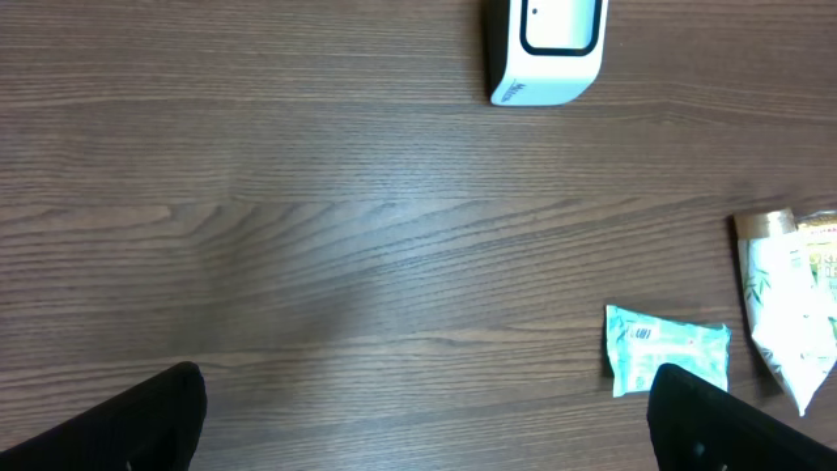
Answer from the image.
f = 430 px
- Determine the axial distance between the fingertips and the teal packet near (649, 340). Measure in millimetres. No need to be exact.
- 253 mm
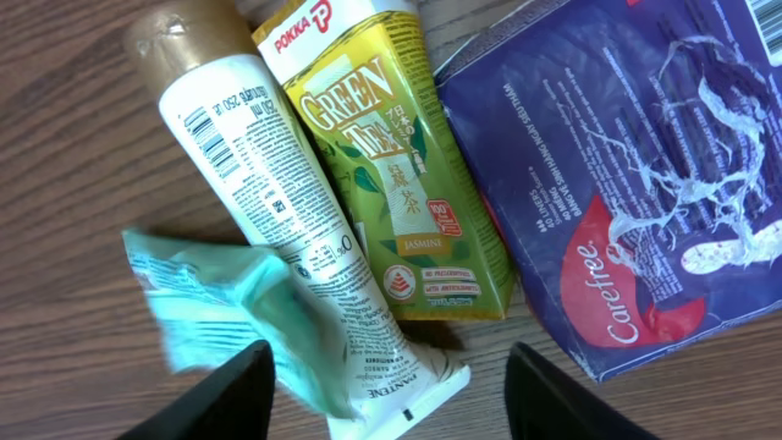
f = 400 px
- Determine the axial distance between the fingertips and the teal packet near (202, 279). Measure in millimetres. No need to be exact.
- 64 mm
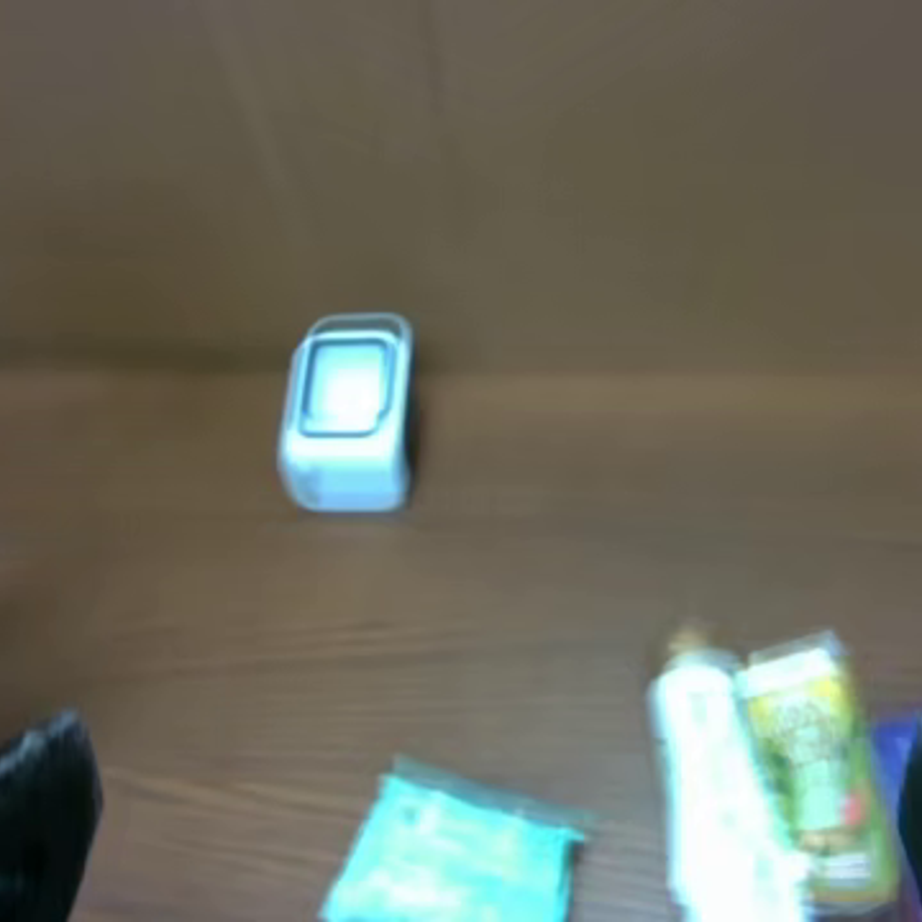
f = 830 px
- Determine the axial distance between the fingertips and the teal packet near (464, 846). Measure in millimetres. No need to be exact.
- 253 mm
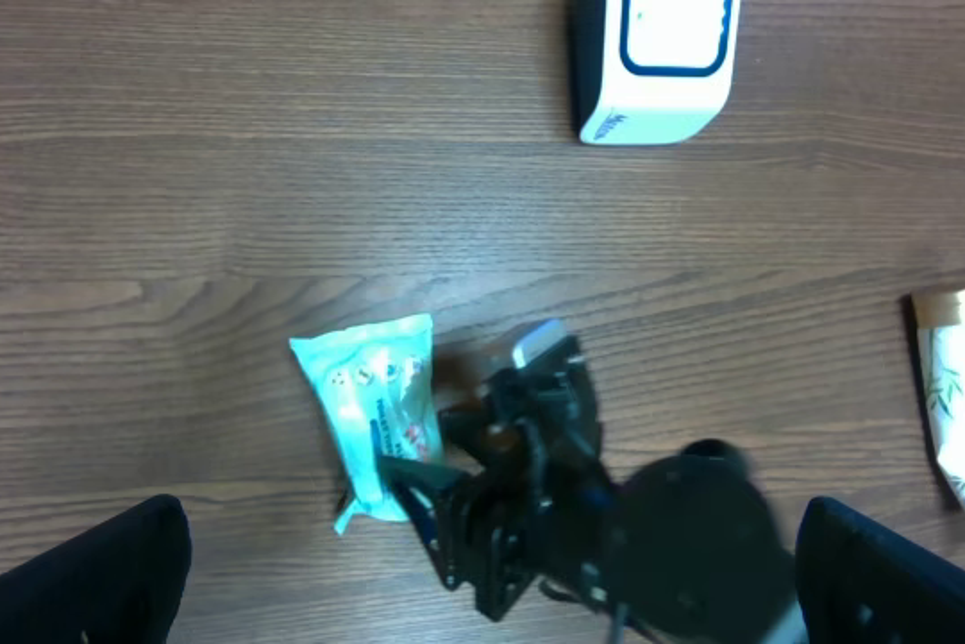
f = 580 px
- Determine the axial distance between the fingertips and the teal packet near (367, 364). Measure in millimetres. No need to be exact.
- 239 mm
